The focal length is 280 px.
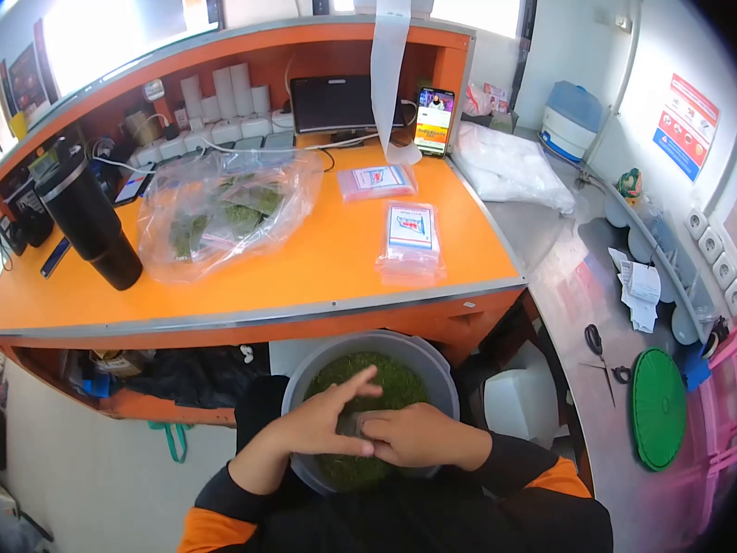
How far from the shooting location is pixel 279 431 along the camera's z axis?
26.3 cm

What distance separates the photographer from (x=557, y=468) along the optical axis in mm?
230

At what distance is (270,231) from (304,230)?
57mm

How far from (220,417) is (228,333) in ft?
2.48

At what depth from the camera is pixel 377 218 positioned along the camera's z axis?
432 mm

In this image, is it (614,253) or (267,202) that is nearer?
(267,202)

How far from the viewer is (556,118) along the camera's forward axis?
30.67 inches

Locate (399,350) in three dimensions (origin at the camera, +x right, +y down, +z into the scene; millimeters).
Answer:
(53, 122, 459)

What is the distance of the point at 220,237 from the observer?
0.36m

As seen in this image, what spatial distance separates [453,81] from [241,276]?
1.794 ft

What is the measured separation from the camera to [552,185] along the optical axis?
1.868 feet

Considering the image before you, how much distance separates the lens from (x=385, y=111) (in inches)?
18.99

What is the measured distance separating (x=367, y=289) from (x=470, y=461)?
9.69 inches

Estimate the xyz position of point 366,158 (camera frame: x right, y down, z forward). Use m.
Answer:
(-0.001, -0.245, 0.554)

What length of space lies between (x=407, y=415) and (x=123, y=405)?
4.183ft

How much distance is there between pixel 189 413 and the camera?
838 millimetres

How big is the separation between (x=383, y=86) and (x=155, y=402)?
4.278 feet

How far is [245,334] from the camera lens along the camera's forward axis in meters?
0.38

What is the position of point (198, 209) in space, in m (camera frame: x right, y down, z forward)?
(-0.269, -0.109, 0.386)

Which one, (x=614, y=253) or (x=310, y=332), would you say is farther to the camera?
(x=614, y=253)
